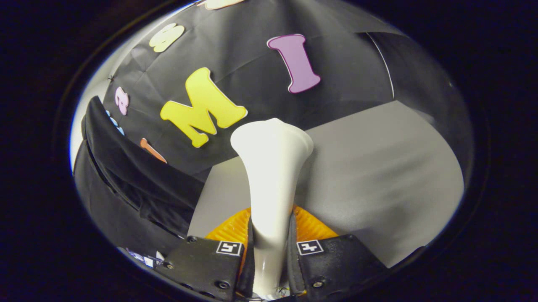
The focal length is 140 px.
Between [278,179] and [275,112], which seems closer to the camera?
[278,179]

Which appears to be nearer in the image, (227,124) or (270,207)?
(270,207)

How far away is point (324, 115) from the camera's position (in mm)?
564

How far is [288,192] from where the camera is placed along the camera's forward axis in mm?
123

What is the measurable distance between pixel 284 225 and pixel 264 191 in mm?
40

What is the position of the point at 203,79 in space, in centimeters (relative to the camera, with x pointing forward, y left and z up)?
(37.4, 24.8, 31.8)

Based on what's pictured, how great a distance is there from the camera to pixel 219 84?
0.399 metres

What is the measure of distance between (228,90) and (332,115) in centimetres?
45.6

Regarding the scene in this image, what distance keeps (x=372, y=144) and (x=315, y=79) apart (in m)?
0.422

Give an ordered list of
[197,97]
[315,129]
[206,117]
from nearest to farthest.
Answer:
[315,129] → [197,97] → [206,117]

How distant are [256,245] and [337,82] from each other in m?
0.623

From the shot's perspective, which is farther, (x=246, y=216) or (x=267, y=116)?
(x=267, y=116)

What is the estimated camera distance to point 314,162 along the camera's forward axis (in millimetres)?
224

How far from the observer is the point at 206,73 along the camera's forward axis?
360 mm

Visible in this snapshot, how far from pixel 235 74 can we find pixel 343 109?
1.578ft

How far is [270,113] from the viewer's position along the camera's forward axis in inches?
20.67

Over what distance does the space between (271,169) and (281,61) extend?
47.1 cm

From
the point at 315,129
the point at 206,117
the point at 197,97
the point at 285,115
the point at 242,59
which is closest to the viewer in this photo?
the point at 315,129

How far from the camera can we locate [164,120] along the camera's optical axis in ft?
1.555

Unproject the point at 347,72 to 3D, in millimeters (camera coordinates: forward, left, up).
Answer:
(385, -299, 385)

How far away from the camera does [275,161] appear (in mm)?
129

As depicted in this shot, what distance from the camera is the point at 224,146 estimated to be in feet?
1.966

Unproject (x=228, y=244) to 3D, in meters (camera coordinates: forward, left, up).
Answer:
(0.065, 0.028, -0.063)
